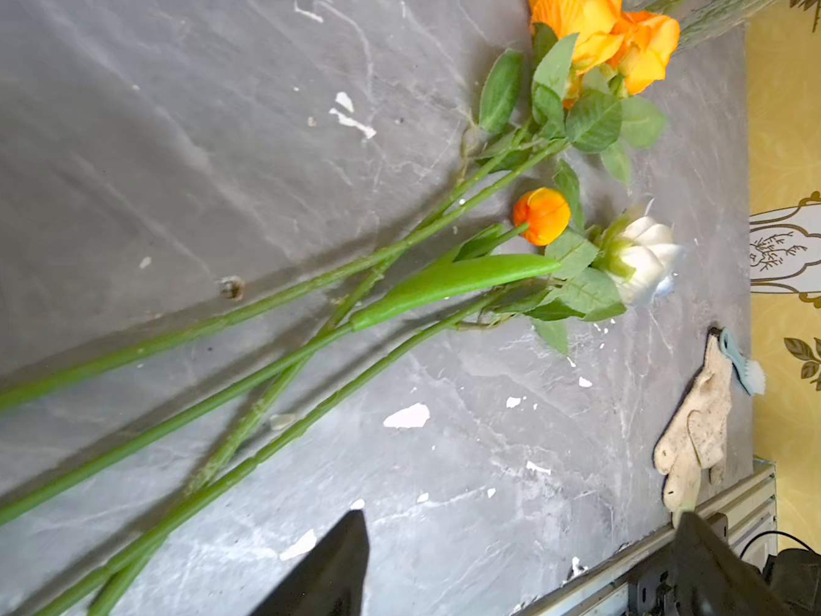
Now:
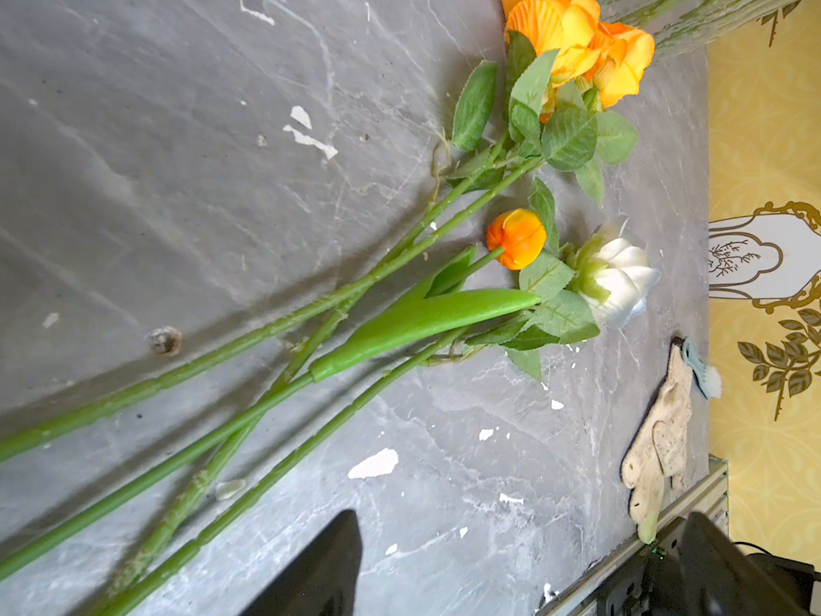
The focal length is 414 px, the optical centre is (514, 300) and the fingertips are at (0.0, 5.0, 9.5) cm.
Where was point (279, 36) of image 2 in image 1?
[327, 32]
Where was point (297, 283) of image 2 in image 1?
[340, 247]
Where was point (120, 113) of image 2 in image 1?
[199, 96]
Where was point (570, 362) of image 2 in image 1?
[598, 342]
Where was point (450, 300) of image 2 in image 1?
[475, 264]
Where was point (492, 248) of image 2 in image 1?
[517, 224]
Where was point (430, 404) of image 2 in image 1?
[459, 367]
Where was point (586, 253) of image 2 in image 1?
[611, 233]
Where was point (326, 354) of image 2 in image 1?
[364, 308]
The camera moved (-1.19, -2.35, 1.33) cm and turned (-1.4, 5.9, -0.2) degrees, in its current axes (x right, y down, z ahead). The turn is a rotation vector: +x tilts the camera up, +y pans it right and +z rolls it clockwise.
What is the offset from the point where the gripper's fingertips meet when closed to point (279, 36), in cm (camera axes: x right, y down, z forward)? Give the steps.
Same point in image 1: (327, 32)
Lens distortion: small, but non-square pixels can throw off triangulation
Depth by eye ≈ 17.9 cm
Right of the camera ≈ -10.2 cm
Down from the camera ≈ -10.7 cm
Offset = (right, down, depth) − fingertips = (-10.2, -10.7, 17.9) − (0.0, 5.0, 9.5) = (-10.2, -15.7, 8.4) cm
Would the fingertips close on that exact spot? no
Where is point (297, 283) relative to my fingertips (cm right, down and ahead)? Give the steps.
Same point in image 1: (340, 247)
Lens distortion: small
Corrected for the turn = (340, 247) rotated by (1.4, -5.9, 0.2) degrees = (287, 233)
Disparity in y = 233 − 283 = -50 px
Pixels from centre = 233 − 300 = -67 px
Depth = (focal length × move down − pixels from centre × move ahead) / disparity = (414 × (-2.35) − (-67) × 1.33) / (-50) = (-972.9 − (-89.11)) / (-50) = -883.79 / (-50) = 17.7 cm
Right of the camera = (x − centre x) × depth / focal length = (297 − 514) × 17.7 / 414 = -9.3 cm
Down from the camera = (y − centre y) × depth / focal length = (283 − 300) × 17.7 / 414 = -0.7 cm
Offset = (right, down, depth) − fingertips = (-9.3, -0.7, 17.7) − (0.0, 5.0, 9.5) = (-9.3, -5.7, 8.2) cm
Would the fingertips close on that exact spot? no
